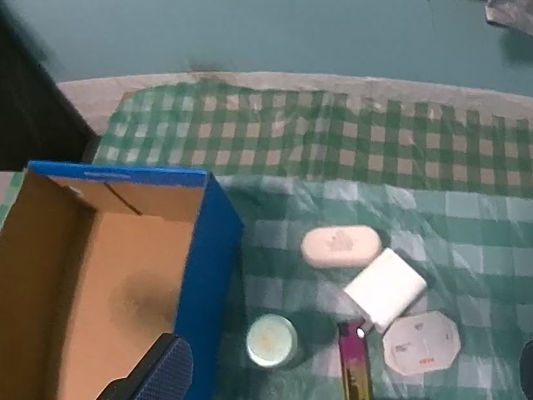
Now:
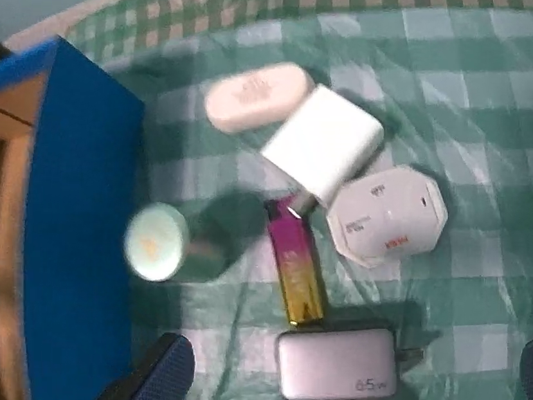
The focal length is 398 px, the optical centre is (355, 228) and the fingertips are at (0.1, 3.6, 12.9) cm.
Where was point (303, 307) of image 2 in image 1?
[357, 396]
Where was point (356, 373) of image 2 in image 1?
out of view
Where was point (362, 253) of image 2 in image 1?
[403, 366]
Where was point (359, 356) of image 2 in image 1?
out of view
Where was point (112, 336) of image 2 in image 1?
out of view
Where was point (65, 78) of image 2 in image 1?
[212, 204]
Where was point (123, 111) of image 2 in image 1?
[233, 230]
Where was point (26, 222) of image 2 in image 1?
[178, 311]
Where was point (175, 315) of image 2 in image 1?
[254, 390]
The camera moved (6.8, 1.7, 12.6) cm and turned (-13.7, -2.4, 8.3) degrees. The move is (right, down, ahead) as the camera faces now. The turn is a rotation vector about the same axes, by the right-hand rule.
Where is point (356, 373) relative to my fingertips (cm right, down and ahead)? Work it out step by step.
Match in image 1: out of view, so can't triangulate
Depth by eye ≈ 22.3 cm
Right of the camera ≈ 0.1 cm
Down from the camera ≈ 8.5 cm
From the fingertips = (right, down, depth) - fingertips = (0.1, 8.5, 22.3) - (0.1, 3.6, 12.9) = (0.0, 4.9, 9.4) cm
If I closed now, would that point be between the fingertips? no
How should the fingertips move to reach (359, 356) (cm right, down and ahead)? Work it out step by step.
Match in image 1: out of view, so can't triangulate
Depth by eye ≈ 22.4 cm
Right of the camera ≈ 0.3 cm
Down from the camera ≈ 7.5 cm
From the fingertips = (right, down, depth) - fingertips = (0.3, 7.5, 22.4) - (0.1, 3.6, 12.9) = (0.2, 3.9, 9.5) cm
If I closed now, would that point be between the fingertips? no
